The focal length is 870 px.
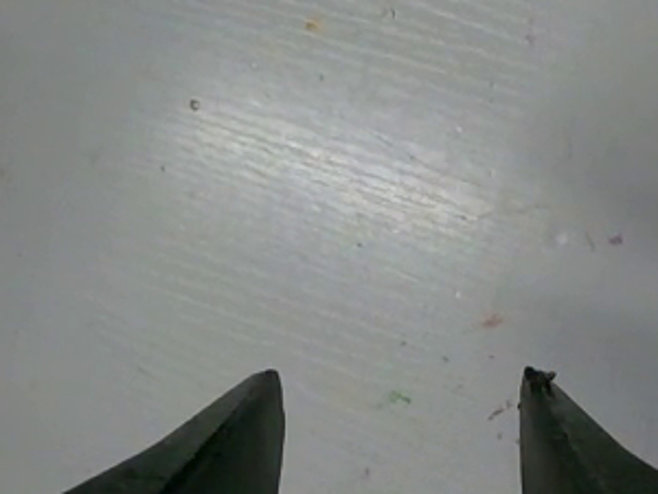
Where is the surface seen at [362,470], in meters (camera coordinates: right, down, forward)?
(0.011, 0.070, 0.266)

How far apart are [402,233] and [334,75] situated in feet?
0.150

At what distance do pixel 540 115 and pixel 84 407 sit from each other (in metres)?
0.185

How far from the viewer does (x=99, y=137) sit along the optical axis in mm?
267

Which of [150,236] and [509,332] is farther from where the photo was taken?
[150,236]

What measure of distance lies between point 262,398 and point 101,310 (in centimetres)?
16.6

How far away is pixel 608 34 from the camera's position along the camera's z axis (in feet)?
0.660

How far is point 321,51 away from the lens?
0.232 m

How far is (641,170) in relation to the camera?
8.14 inches

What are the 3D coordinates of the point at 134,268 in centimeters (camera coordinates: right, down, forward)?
(-6.0, 0.7, 27.7)

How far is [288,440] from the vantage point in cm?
27.3

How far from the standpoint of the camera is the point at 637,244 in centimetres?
21.2

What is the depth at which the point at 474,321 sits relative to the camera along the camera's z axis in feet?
0.775

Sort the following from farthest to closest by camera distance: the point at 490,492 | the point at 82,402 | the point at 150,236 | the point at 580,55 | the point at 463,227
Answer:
the point at 82,402, the point at 150,236, the point at 490,492, the point at 463,227, the point at 580,55

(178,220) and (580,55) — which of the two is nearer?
(580,55)

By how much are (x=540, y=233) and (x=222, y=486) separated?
0.137 meters

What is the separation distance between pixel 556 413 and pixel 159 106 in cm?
17.3

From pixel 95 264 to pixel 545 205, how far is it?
0.145 metres

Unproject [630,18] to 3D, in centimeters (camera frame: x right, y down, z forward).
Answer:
(7.1, -5.4, 19.8)

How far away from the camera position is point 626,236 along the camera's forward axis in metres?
0.213

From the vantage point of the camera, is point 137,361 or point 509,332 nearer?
point 509,332

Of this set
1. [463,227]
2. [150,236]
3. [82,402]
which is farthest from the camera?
[82,402]

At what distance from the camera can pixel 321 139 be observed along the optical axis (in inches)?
9.41
